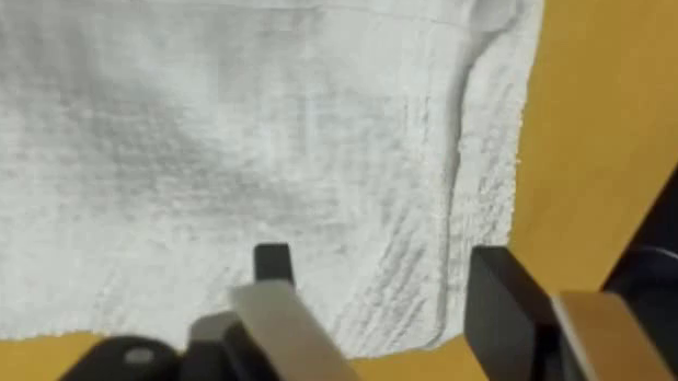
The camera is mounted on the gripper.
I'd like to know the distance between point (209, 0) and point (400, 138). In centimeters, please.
8.9 cm
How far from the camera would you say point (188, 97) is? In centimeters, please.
23.5 cm
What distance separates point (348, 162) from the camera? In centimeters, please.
27.1 cm
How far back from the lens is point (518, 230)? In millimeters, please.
348 mm
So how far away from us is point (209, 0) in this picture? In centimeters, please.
22.1 cm
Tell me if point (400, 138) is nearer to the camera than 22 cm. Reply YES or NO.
NO
